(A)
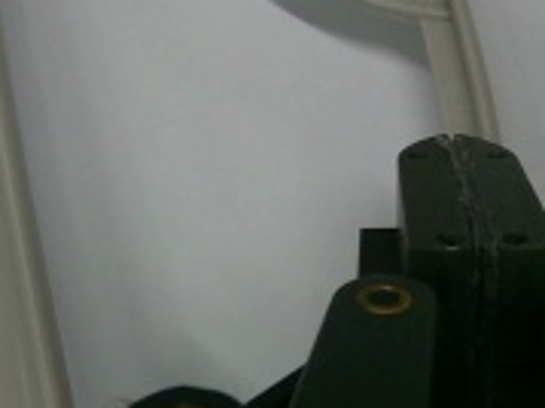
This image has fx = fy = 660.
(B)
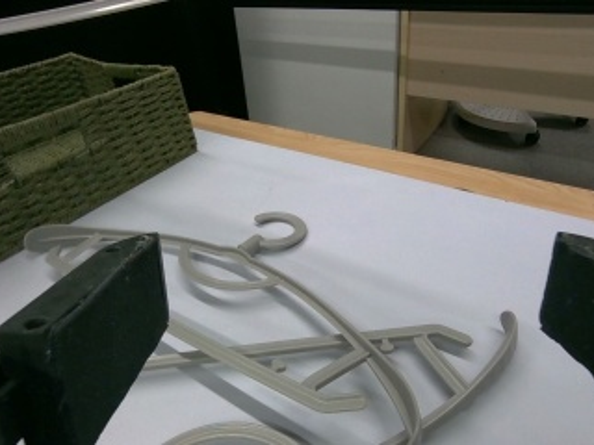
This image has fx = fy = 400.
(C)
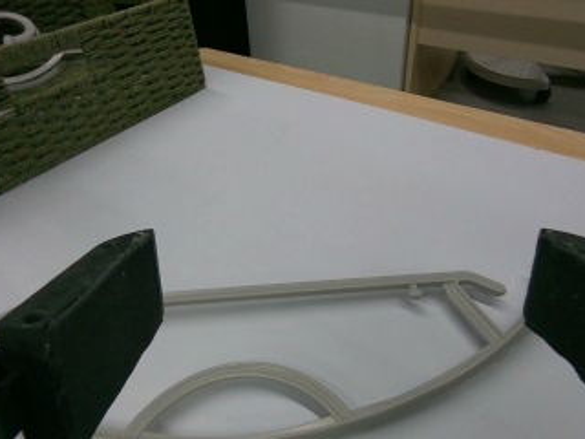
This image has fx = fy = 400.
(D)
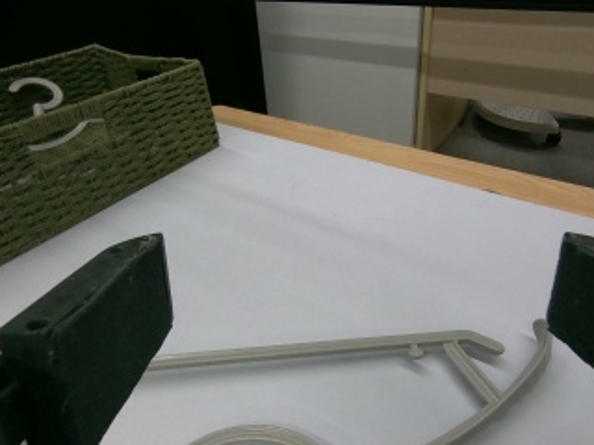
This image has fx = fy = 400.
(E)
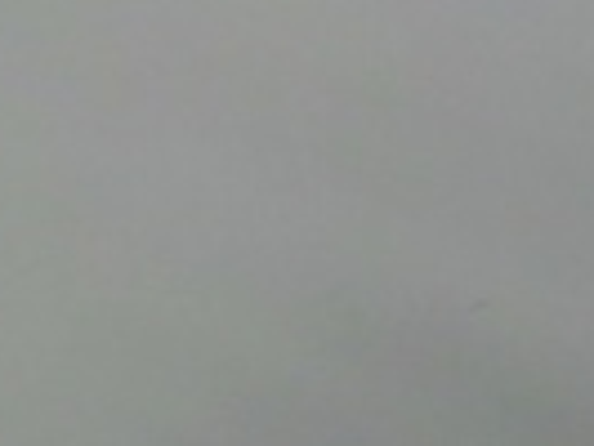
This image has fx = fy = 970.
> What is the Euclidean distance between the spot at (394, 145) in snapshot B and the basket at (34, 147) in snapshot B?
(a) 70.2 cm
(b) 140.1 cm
b
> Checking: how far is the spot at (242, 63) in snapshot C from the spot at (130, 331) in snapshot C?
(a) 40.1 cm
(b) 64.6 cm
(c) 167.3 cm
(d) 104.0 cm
b
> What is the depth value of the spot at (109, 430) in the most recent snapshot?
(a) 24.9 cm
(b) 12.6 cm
a
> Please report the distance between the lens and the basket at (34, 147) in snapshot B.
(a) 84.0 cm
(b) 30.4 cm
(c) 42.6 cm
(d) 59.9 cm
c
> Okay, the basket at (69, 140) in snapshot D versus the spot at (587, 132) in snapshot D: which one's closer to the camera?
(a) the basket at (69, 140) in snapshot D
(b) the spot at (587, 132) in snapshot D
a
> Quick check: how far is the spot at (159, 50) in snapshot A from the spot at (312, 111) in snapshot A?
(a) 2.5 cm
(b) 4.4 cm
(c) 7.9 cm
b
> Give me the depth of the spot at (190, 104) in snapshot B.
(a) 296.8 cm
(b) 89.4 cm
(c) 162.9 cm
c
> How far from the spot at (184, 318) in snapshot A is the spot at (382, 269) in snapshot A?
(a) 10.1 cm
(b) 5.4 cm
b
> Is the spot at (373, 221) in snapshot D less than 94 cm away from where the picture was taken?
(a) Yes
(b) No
a
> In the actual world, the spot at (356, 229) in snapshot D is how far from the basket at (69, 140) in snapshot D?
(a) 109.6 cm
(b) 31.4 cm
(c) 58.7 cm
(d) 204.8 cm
b
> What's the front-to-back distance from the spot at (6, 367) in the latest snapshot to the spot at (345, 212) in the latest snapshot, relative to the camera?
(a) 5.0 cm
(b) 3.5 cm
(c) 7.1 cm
a
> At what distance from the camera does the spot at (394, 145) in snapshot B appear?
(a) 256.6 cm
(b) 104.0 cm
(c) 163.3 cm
c
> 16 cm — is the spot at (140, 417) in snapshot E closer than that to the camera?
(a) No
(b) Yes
a
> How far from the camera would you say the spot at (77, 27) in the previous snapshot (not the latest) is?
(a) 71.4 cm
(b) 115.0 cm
b
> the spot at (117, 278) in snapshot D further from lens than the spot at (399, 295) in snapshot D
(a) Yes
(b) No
b
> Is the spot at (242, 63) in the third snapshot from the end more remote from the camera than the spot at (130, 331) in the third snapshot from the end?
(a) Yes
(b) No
a
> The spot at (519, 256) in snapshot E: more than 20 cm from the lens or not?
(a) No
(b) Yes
b
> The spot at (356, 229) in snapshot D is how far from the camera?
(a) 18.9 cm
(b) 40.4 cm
b
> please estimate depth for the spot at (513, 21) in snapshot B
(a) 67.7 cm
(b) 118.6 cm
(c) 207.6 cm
b
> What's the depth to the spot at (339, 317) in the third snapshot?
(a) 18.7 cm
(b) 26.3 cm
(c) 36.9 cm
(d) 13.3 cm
b
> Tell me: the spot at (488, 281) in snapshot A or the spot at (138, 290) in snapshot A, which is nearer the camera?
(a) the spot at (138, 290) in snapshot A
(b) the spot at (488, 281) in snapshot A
b
